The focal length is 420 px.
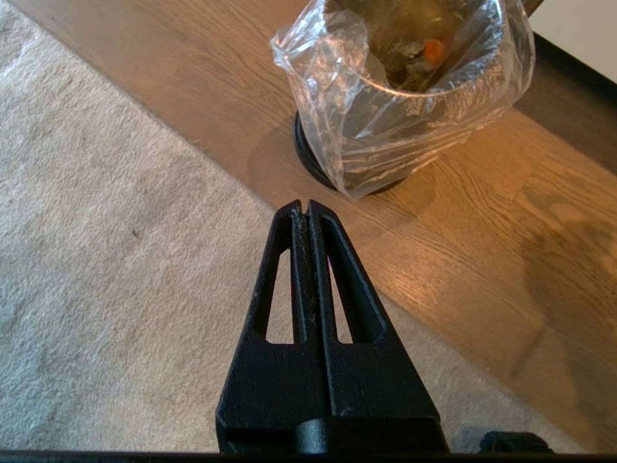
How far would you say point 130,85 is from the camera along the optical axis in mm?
771

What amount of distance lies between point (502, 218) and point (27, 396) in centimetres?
85.3

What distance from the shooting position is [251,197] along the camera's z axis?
73.7cm

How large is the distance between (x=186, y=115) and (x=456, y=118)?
49.4 cm

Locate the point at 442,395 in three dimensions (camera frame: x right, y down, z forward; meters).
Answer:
(0.213, 0.265, 0.690)

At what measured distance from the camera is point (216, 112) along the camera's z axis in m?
0.774

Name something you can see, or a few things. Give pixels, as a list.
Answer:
- bag-lined steel trash bin (403,96)

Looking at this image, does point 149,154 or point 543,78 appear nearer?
point 149,154

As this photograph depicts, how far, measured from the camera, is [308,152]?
29.08 inches

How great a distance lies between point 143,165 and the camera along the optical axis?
0.732 meters

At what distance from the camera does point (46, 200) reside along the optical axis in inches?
27.66

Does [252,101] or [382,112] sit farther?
[252,101]

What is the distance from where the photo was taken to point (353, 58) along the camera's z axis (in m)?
0.447

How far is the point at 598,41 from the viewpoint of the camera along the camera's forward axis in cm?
67.1

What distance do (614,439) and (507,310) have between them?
0.249 meters

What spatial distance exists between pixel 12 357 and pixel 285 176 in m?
0.551

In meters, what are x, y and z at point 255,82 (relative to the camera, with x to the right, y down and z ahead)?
(-0.102, -0.280, 0.793)

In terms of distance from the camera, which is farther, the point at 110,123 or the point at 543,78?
the point at 543,78
